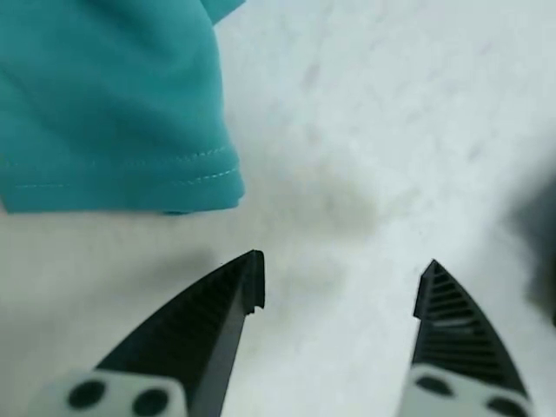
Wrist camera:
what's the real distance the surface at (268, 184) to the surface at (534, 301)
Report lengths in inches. 4.5 in
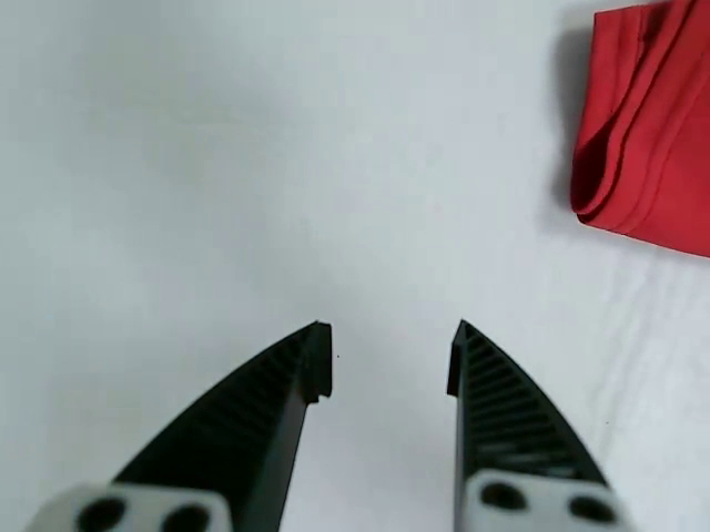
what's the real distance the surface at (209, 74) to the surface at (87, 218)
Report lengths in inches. 3.8 in
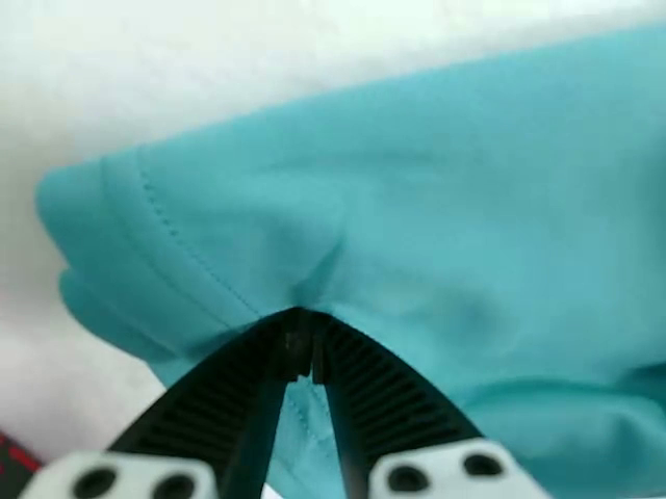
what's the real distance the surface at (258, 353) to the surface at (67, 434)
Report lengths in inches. 4.4 in
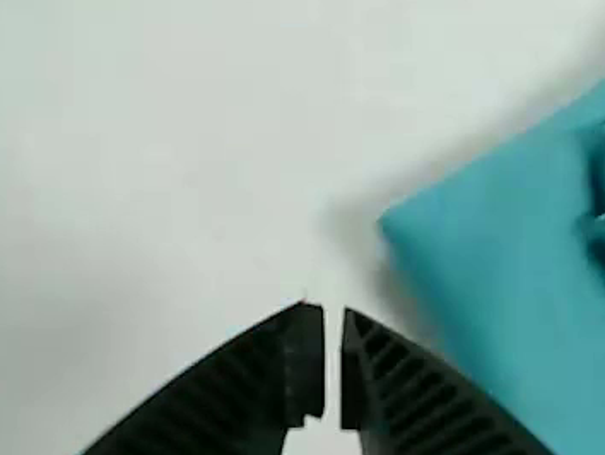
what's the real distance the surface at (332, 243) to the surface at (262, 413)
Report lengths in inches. 5.4 in
